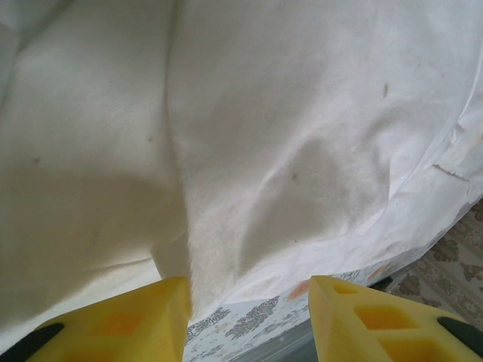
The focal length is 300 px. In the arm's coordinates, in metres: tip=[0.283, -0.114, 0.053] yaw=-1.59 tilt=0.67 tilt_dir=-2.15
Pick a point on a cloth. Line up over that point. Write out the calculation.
Cloth: pixel (250, 145)
Spot straight below the gripper: (214, 239)
Error right in the picture ≈ 0.022 m
Error up in the picture ≈ 0.026 m
Picture right, in the arm's axes = (cos(yaw), sin(yaw)) = (cos(-1.59), sin(-1.59)) = (-0.019, -1.000)
Picture up, in the arm's axes = (-sin(yaw), cos(yaw)) = (1.000, -0.019)
Move = error right × picture right + error up × picture up = 0.022 × (-0.019, -1.000) + 0.026 × (1.000, -0.019) = (0.026, -0.022) m
New position = tip + move = (0.283, -0.114) + (0.026, -0.022) = (0.309, -0.136) m
Distance to move = √(0.026² + (-0.022)²) = 0.034 m
Lined up before the move (within 0.02 m)? 0.034 ≥ 0.02, so no
